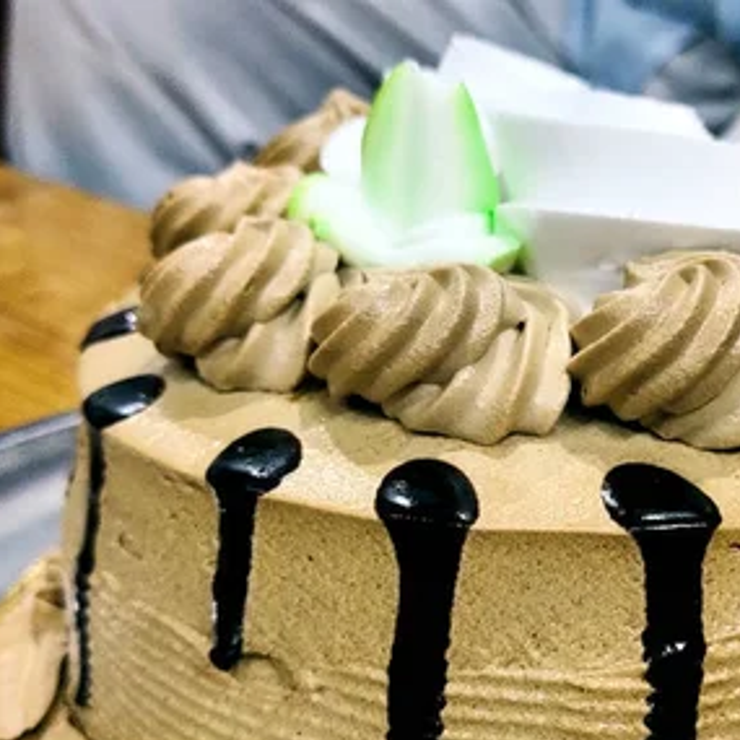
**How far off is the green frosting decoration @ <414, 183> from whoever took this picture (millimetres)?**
424 mm

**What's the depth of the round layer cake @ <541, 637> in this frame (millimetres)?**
376 mm

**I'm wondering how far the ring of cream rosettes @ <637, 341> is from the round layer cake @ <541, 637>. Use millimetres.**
55 mm

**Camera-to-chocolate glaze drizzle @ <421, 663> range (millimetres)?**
376 mm

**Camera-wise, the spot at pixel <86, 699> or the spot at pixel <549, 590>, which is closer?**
the spot at pixel <549, 590>

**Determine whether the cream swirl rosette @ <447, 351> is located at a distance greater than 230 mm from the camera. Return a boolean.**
true

